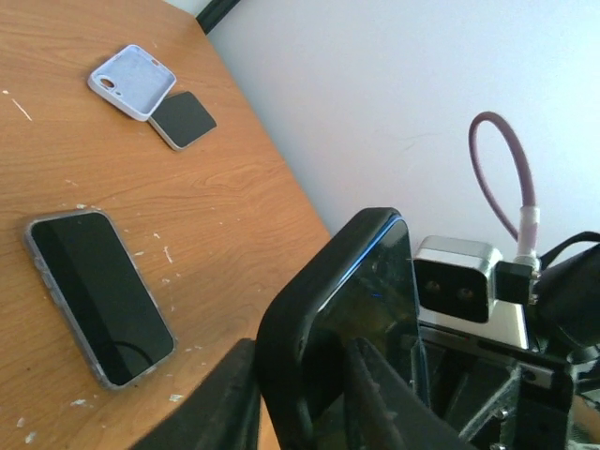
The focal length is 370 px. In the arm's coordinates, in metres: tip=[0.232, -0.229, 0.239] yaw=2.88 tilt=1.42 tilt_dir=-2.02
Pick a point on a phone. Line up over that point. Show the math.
Phone: at (124, 337)
Spot straight below the gripper: (302, 360)
Offset right in the picture ≈ 0.037 m (measured in the arm's xy plane; from this camera angle, the point appears left of the landing spot)
Offset up in the picture ≈ 0.123 m
Picture right, in the arm's axes = (cos(yaw), sin(yaw)) = (cos(2.88), sin(2.88)) = (-0.966, 0.259)
Picture up, in the arm's axes = (-sin(yaw), cos(yaw)) = (-0.259, -0.966)
Move = offset right · picture right + offset up · picture up = 0.037 · (-0.966, 0.259) + 0.123 · (-0.259, -0.966) = (-0.068, -0.109) m
Target = tip + move = (0.232, -0.229) + (-0.068, -0.109) = (0.164, -0.338) m
Distance to move = √((-0.068)² + (-0.109)²) = 0.128 m
Lined up to begin with (within 0.02 m)? 0.128 ≥ 0.02, so no
